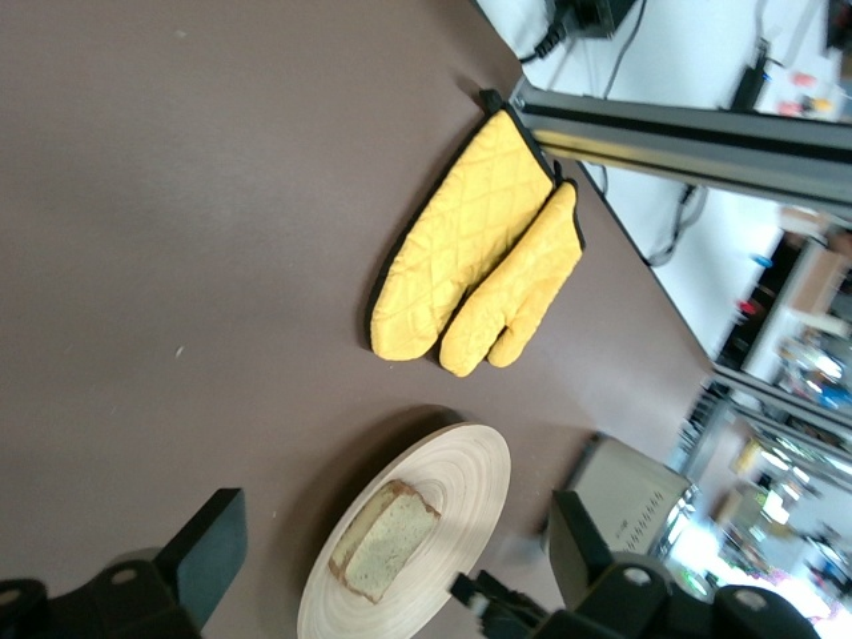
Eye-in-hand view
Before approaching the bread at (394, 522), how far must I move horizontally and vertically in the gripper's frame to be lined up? Left: 24 mm; down: 155 mm.
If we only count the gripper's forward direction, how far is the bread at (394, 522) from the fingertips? Approximately 315 mm.
